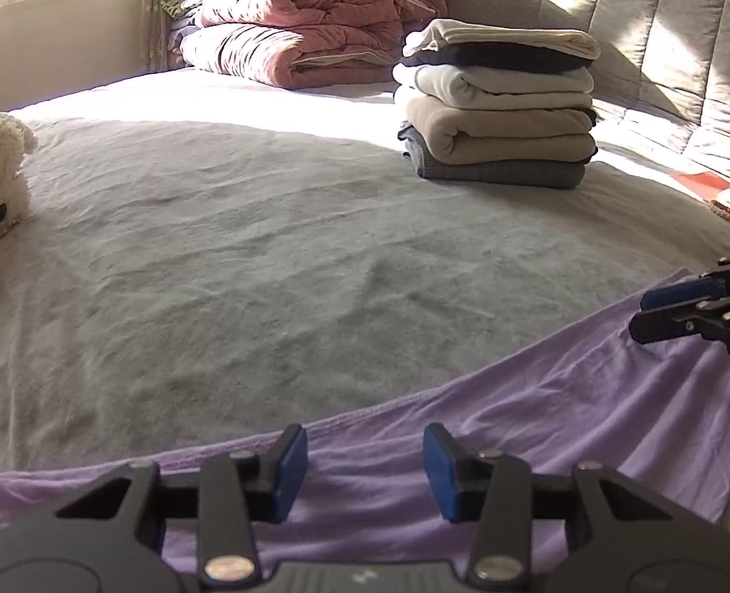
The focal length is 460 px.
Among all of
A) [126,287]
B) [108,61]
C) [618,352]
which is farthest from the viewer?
[108,61]

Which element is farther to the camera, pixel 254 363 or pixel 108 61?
pixel 108 61

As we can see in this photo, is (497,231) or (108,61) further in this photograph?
(108,61)

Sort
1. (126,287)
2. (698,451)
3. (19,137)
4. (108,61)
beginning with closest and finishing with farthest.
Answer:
1. (698,451)
2. (126,287)
3. (19,137)
4. (108,61)

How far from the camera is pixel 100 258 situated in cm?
29.0

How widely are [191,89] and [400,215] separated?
778 mm

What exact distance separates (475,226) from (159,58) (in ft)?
7.105

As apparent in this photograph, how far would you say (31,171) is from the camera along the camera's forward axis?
18.73 inches

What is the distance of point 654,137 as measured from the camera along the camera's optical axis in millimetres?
705

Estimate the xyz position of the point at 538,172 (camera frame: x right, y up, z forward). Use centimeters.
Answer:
(18.5, 13.5, 46.0)

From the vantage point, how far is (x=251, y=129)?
58.6 cm

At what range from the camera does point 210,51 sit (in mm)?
1046

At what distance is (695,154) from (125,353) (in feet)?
2.944

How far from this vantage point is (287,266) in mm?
290

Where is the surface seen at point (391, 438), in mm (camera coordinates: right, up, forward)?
(11, -56, 178)

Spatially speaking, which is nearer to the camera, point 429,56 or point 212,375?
point 212,375

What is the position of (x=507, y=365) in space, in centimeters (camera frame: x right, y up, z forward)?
(7.1, -3.4, 21.9)

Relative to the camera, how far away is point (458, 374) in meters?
0.217

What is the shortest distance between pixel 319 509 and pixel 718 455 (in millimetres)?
193

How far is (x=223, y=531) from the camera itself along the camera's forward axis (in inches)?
2.62

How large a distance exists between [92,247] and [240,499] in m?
0.297

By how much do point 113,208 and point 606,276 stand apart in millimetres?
408

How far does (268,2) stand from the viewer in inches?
32.36
